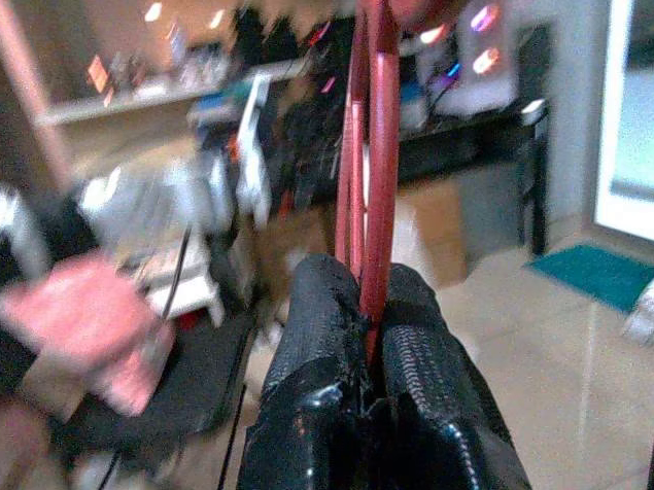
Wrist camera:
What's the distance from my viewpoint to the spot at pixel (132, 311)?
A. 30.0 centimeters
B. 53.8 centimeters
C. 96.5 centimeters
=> C
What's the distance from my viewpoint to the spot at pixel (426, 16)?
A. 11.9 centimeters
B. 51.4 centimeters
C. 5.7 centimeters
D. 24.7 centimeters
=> C
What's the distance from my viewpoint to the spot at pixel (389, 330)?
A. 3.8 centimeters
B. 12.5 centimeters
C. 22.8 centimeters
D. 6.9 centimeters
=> D
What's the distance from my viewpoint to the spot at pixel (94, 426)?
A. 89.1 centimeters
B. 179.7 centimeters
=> A
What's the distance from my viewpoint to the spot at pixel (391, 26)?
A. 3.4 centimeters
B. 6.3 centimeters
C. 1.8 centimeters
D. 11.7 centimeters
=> B
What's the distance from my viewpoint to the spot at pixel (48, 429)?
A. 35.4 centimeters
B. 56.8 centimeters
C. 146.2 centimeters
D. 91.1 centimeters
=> D
